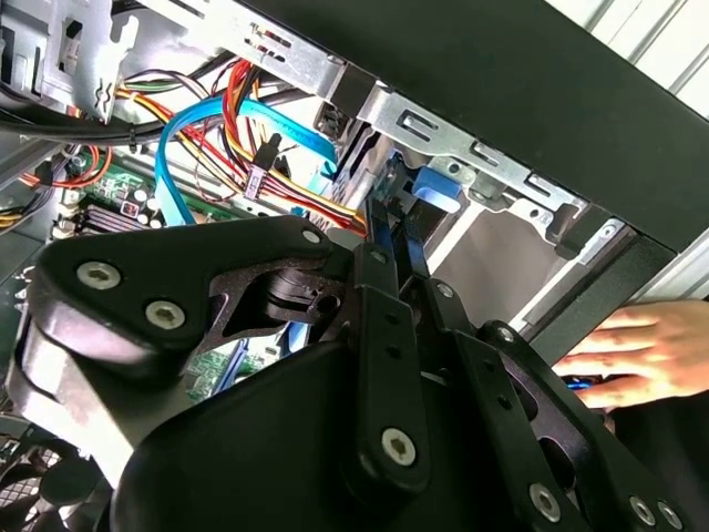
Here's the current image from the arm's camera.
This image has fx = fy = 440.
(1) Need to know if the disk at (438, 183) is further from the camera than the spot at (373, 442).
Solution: yes
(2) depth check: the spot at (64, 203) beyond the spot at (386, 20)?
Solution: yes
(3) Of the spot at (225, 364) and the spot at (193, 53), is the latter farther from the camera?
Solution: no
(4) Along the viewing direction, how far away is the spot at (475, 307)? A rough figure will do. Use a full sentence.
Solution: From the look of it, the spot at (475, 307) is 0.24 meters from the camera.
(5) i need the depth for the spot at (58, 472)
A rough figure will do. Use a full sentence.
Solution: The scene depth at the spot at (58, 472) is 0.33 meters.
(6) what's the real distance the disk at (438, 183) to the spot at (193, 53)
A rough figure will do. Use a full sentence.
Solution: Measured point to point, the disk at (438, 183) and the spot at (193, 53) are 0.20 meters apart.
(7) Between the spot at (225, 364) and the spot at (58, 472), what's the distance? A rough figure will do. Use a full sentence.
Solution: The spot at (58, 472) lies at a distance from the spot at (225, 364) of about 0.15 meters.
